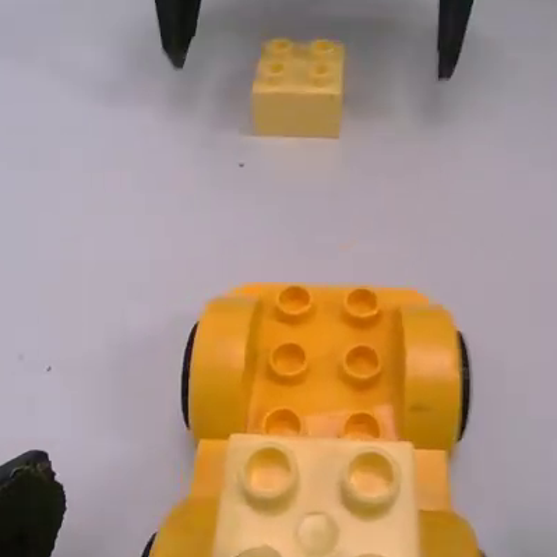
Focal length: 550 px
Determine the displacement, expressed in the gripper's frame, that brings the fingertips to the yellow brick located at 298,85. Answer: 0.8 cm to the left, 5.2 cm up and 13.7 cm forward
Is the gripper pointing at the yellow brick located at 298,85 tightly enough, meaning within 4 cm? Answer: no
